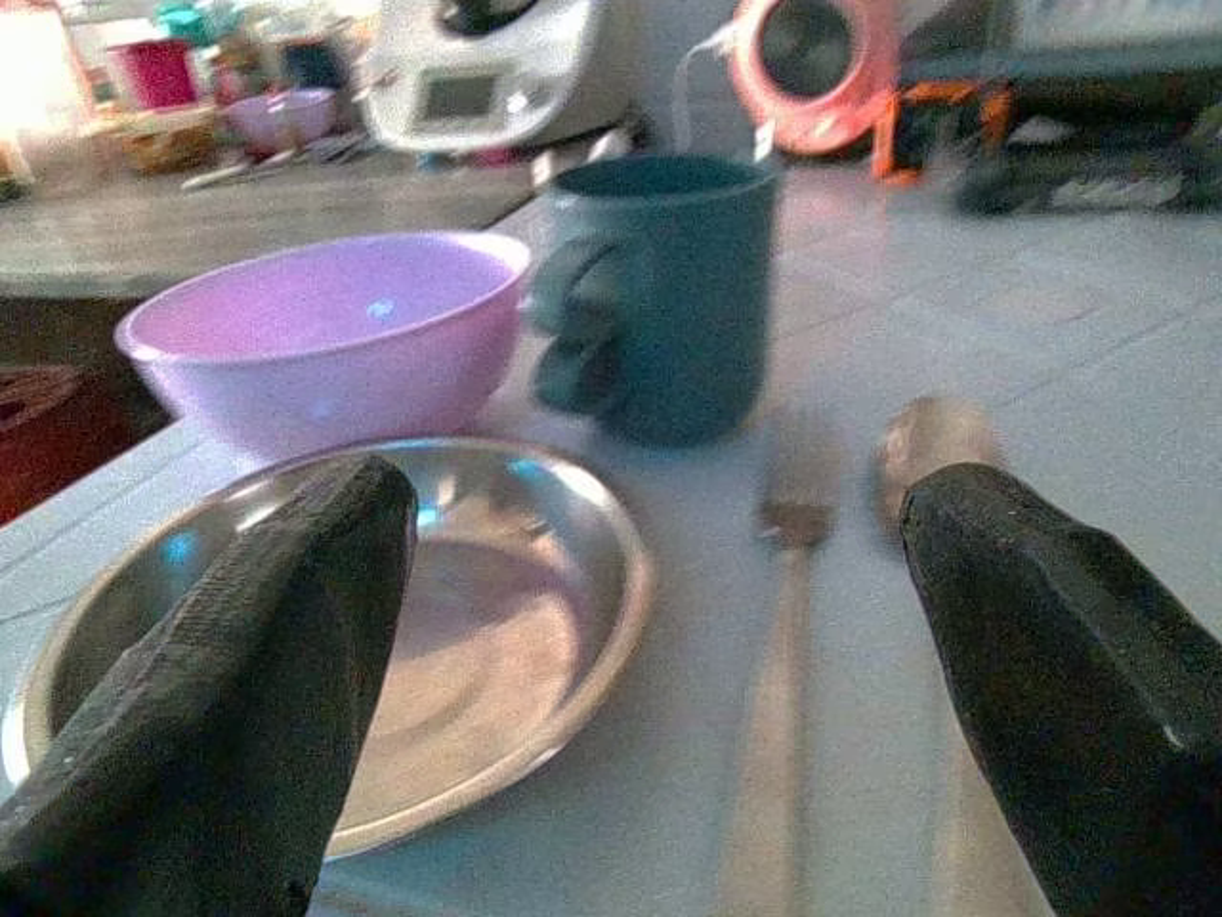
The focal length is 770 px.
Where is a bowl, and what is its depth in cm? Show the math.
Pixel: (270, 128)
Edges: (236, 132), (334, 107)
Size in pixels = sqrt((334 - 236)**2 + (132 - 107)**2) = 101 px
Physical size ~ 12.7 cm
Depth = focal length * physical size / size in pixels = 770 * 12.7 / 101 = 96.8 cm
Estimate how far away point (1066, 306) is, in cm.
35.7
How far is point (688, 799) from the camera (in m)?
0.154
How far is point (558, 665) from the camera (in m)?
0.181
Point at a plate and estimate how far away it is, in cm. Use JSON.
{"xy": [524, 612], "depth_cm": 19.8}
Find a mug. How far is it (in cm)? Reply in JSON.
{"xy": [652, 291], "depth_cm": 22.6}
